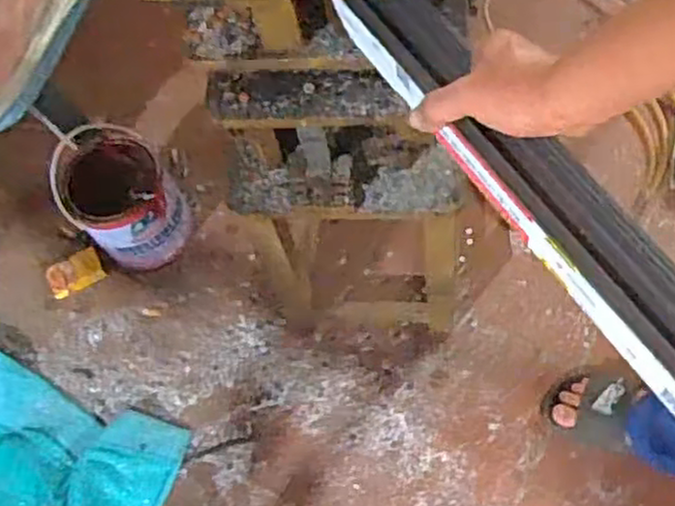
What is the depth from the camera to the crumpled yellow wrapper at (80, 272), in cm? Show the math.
Opposite edges: (48, 287), (102, 260)
Real size across the view ≈ 10.6 cm
Size in the image = √((102 - 48)² + (287 - 260)²) = 60 px
Focal length ≈ 760 px
Distance from the camera = focal length · real size / size in the image = 760 · 10.6 / 60 = 134.3 cm
